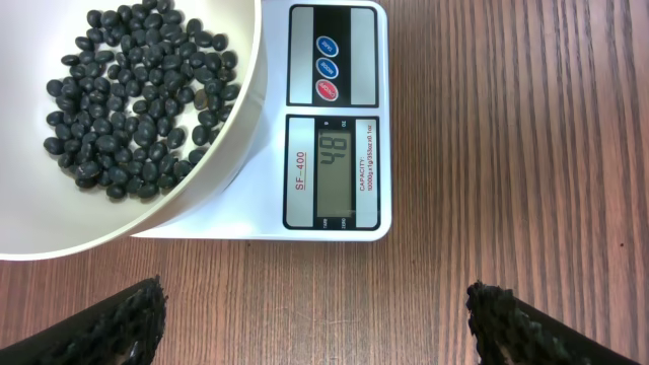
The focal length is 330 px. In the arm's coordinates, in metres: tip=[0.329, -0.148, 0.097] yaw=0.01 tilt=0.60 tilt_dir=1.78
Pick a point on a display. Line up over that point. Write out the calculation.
Display: pixel (335, 140)
Going straight down, the gripper lands at: (347, 262)
Offset right in the picture ≈ -0.006 m
Offset up in the picture ≈ 0.072 m
Picture right, in the arm's axes = (cos(yaw), sin(yaw)) = (cos(0.01), sin(0.01)) = (1.000, 0.010)
Picture up, in the arm's axes = (-sin(yaw), cos(yaw)) = (-0.010, 1.000)
Move = offset right × picture right + offset up × picture up = -0.006 × (1.000, 0.010) + 0.072 × (-0.010, 1.000) = (-0.007, 0.072) m
New position = tip + move = (0.329, -0.148) + (-0.007, 0.072) = (0.322, -0.076) m
Length of the move = √((-0.007)² + 0.072²) = 0.072 m
Lined up to begin with (within 0.02 m)? 0.072 ≥ 0.02, so no
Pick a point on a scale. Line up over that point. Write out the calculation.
Scale: pixel (307, 193)
Going straight down, the gripper lands at: (347, 262)
Offset right in the picture ≈ -0.022 m
Offset up in the picture ≈ 0.040 m
Picture right, in the arm's axes = (cos(yaw), sin(yaw)) = (cos(0.01), sin(0.01)) = (1.000, 0.010)
Picture up, in the arm's axes = (-sin(yaw), cos(yaw)) = (-0.010, 1.000)
Move = offset right × picture right + offset up × picture up = -0.022 × (1.000, 0.010) + 0.040 × (-0.010, 1.000) = (-0.022, 0.040) m
New position = tip + move = (0.329, -0.148) + (-0.022, 0.040) = (0.307, -0.108) m
Length of the move = √((-0.022)² + 0.040²) = 0.046 m
Lined up to begin with (within 0.02 m)? 0.046 ≥ 0.02, so no
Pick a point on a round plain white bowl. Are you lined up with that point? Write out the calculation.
Round plain white bowl: pixel (59, 219)
Going straight down, the gripper lands at: (347, 262)
Offset right in the picture ≈ -0.137 m
Offset up in the picture ≈ 0.023 m
Picture right, in the arm's axes = (cos(yaw), sin(yaw)) = (cos(0.01), sin(0.01)) = (1.000, 0.010)
Picture up, in the arm's axes = (-sin(yaw), cos(yaw)) = (-0.010, 1.000)
Move = offset right × picture right + offset up × picture up = -0.137 × (1.000, 0.010) + 0.023 × (-0.010, 1.000) = (-0.137, 0.022) m
New position = tip + move = (0.329, -0.148) + (-0.137, 0.022) = (0.192, -0.126) m
Length of the move = √((-0.137)² + 0.022²) = 0.139 m
Lined up (within 0.02 m)? 0.139 ≥ 0.02, so no
